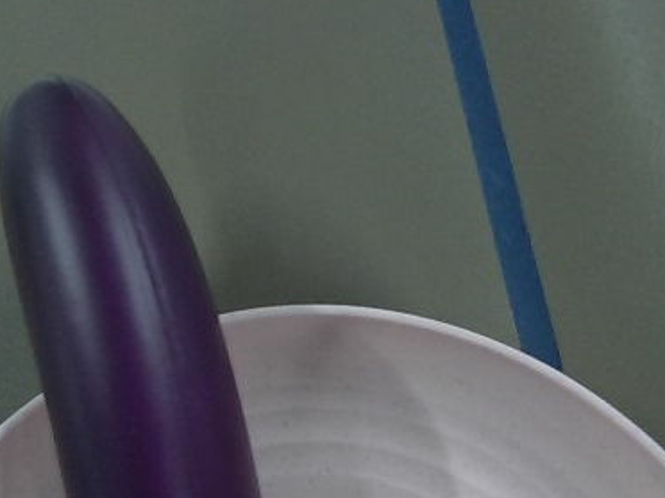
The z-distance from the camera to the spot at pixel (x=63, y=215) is 161 mm.
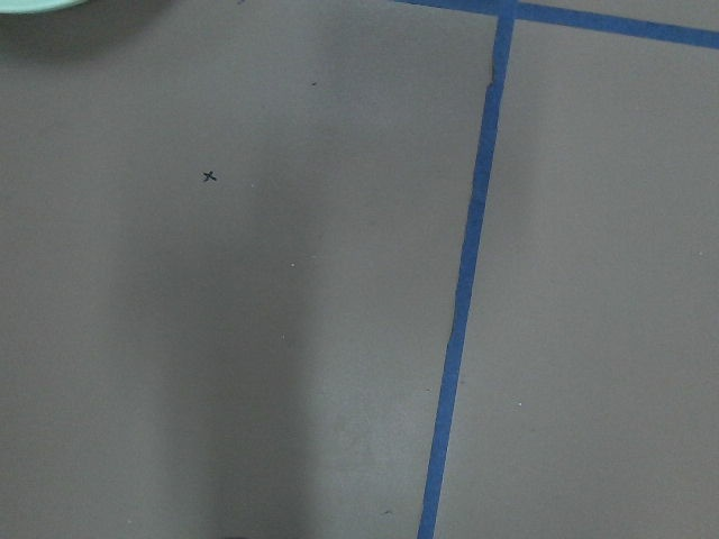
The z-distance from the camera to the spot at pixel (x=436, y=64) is 315 mm.
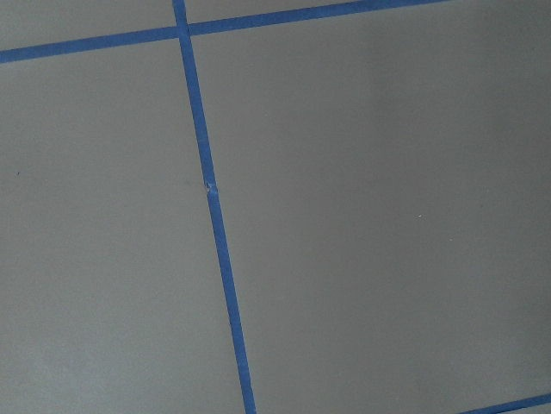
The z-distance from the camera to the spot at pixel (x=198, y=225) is 349 mm.
